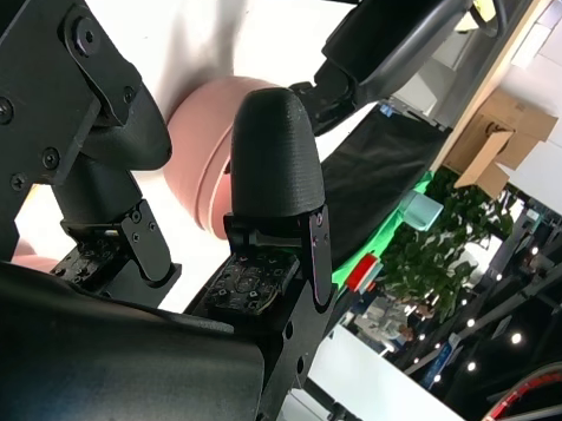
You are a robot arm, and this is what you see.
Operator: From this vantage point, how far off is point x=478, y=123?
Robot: 216.0 centimetres
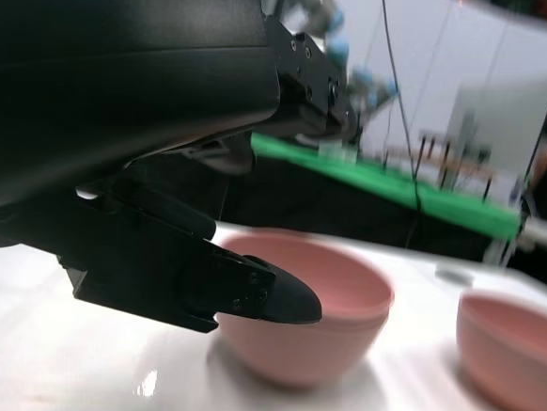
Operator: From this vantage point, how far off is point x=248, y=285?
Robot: 10.9 centimetres
